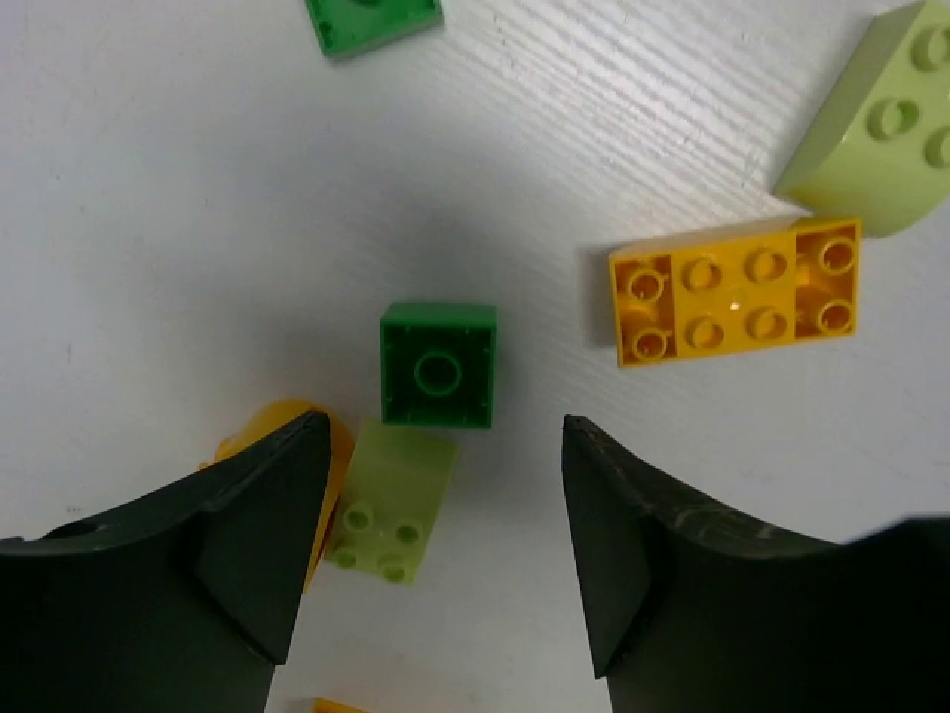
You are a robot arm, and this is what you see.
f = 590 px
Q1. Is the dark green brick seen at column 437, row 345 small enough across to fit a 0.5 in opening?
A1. No

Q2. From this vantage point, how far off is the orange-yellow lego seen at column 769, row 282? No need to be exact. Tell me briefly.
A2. Approximately 6 in.

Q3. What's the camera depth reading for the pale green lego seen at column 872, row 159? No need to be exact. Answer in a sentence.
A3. The camera is 6 in from the pale green lego seen at column 872, row 159.

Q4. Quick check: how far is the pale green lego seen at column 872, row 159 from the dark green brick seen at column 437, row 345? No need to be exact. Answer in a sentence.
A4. I get 5 in.

